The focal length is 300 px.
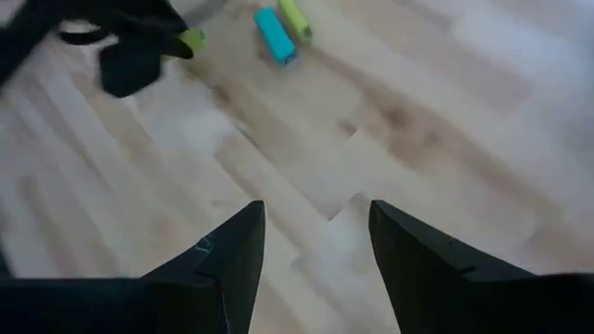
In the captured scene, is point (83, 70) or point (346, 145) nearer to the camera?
point (346, 145)

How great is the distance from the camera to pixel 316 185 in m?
0.312

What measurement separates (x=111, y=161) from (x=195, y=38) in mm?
199

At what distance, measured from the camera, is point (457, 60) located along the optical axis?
296 mm

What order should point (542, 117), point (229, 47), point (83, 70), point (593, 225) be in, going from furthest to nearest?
point (83, 70)
point (229, 47)
point (542, 117)
point (593, 225)

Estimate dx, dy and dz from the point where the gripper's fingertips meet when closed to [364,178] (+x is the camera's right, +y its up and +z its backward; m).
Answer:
(0.057, 0.005, -0.190)

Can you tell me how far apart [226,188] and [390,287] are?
0.274 meters

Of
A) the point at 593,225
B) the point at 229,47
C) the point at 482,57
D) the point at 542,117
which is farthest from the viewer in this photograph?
the point at 229,47

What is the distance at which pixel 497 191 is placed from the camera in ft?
0.859

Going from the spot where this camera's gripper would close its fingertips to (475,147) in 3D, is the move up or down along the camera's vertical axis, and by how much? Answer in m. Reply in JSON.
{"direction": "up", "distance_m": 0.035}

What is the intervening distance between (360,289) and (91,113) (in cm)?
43.7

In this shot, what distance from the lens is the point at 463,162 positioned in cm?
27.5

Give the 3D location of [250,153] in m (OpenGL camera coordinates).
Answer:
(-0.052, 0.013, -0.343)

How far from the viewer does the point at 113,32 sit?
0.972 feet

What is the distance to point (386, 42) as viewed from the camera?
0.323 m

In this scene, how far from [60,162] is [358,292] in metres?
0.447

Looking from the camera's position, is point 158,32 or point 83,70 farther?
point 83,70

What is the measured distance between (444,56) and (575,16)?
112mm

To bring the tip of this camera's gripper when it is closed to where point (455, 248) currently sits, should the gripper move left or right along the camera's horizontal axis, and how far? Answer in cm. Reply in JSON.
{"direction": "right", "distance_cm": 2.7}

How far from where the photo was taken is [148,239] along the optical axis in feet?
1.181

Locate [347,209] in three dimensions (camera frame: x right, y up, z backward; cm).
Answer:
(5.1, -4.3, -29.7)

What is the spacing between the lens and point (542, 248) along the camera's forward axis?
0.243m

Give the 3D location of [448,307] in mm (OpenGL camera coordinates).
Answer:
(32, -30, -63)

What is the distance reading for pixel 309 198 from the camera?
1.022ft

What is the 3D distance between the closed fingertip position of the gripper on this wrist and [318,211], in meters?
0.199

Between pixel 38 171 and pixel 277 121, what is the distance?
383mm

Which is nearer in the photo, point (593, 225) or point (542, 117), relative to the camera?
point (593, 225)
